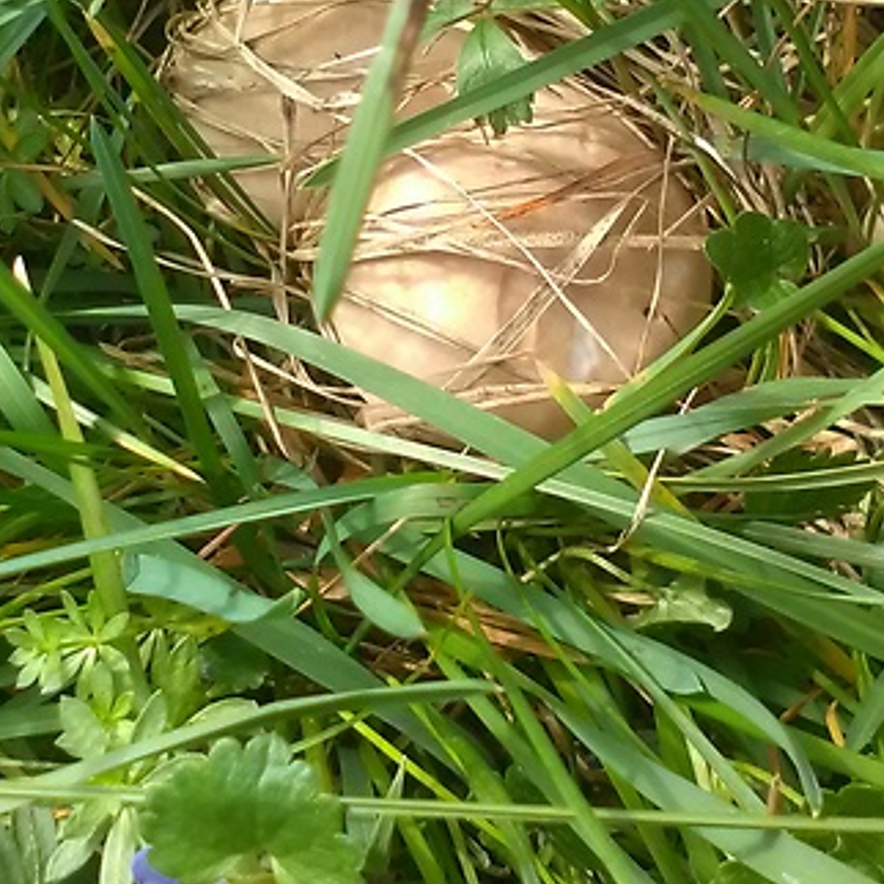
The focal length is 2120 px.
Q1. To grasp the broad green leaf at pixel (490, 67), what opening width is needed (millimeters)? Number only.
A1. 11

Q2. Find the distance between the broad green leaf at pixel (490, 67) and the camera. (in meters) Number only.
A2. 0.33

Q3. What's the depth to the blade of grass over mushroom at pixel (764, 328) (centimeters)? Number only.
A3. 30

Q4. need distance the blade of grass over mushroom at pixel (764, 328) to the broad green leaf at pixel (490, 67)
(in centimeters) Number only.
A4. 6

